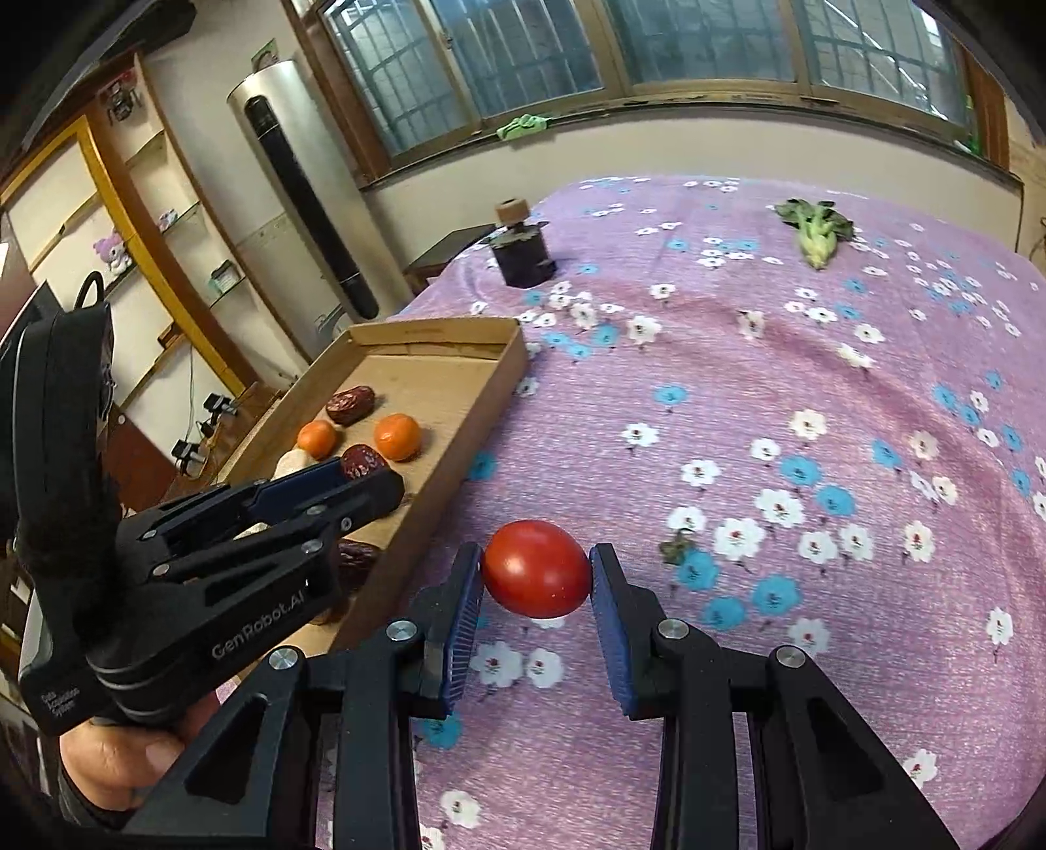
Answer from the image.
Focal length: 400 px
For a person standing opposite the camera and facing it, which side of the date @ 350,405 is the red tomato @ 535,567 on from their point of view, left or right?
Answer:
left
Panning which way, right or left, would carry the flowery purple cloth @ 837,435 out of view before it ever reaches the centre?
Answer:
left
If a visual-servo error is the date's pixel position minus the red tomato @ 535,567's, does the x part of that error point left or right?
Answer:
left
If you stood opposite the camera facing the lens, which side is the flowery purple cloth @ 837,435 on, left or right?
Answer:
left
